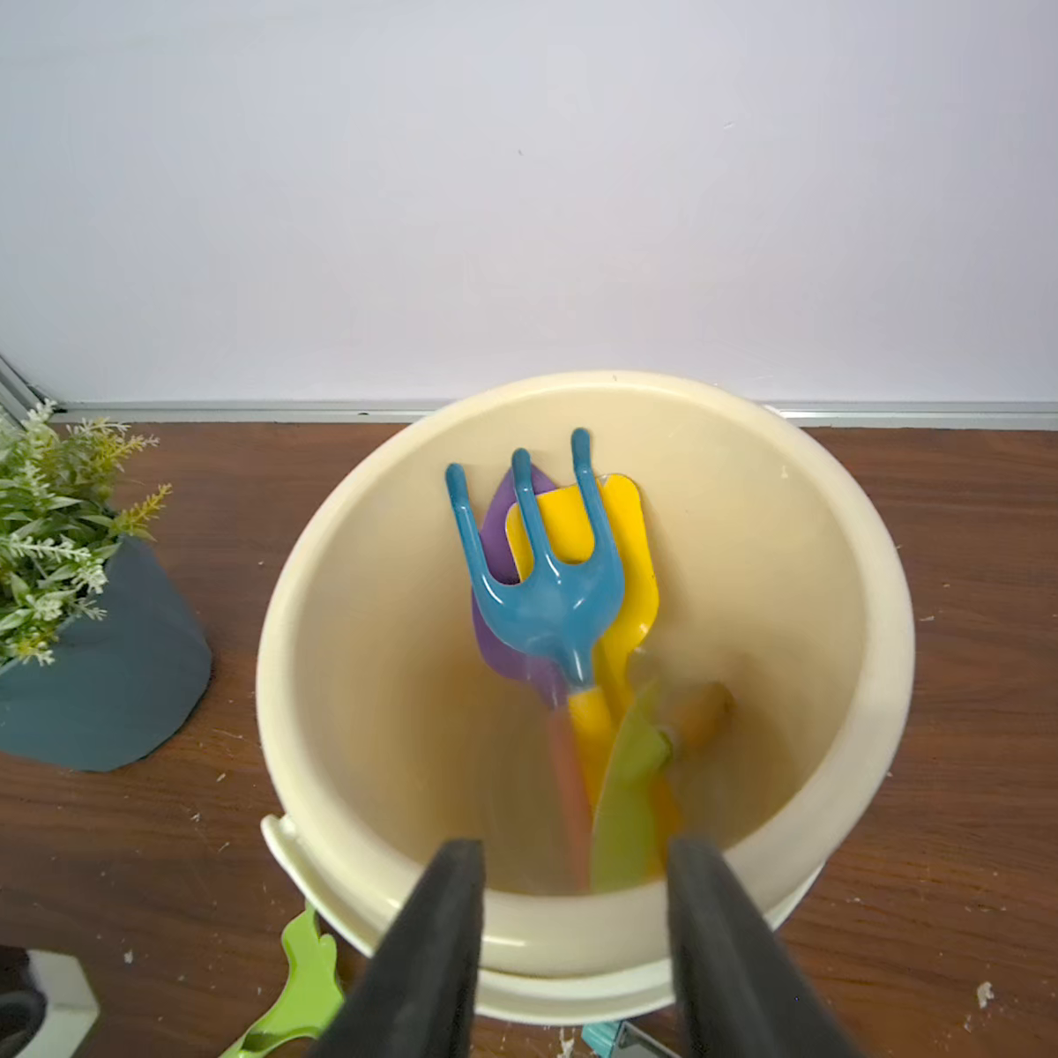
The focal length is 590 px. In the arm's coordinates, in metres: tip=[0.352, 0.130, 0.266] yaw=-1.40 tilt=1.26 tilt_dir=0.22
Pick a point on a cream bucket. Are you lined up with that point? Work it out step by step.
Cream bucket: at (786, 629)
Going straight down, the gripper lands at: (587, 972)
Gap right in the image: about 0.081 m
Gap up in the image: about 0.113 m
Image right, in the arm's axes = (cos(yaw), sin(yaw)) = (cos(-1.40), sin(-1.40)) = (0.170, -0.985)
Image up, in the arm's axes = (-sin(yaw), cos(yaw)) = (0.985, 0.170)
Move = gap right * image right + gap up * image up = 0.081 * (0.170, -0.985) + 0.113 * (0.985, 0.170) = (0.125, -0.061) m
Target = tip + move = (0.352, 0.130) + (0.125, -0.061) = (0.477, 0.069) m
Length of the move = sqrt(0.125^2 + (-0.061)^2) = 0.139 m
Lined up (within 0.02 m)? 0.139 >= 0.02, so no
